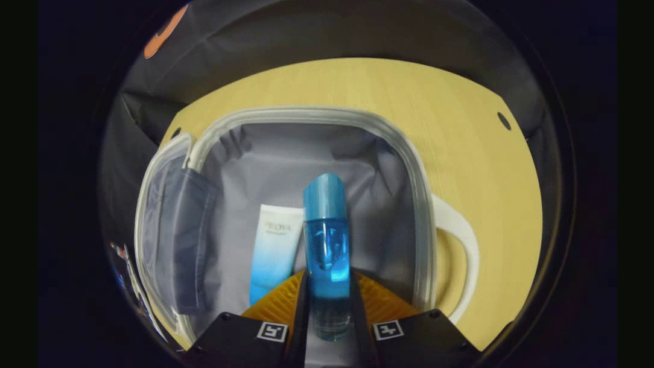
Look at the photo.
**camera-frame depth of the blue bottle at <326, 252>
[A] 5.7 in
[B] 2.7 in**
A

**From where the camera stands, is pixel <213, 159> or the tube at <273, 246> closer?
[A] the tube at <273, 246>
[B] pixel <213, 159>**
A

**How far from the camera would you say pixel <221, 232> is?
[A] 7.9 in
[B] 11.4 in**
A

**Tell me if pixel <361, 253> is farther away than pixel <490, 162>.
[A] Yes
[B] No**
B

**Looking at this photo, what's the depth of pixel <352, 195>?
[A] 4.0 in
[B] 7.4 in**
B

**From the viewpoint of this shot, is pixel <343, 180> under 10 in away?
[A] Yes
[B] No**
A

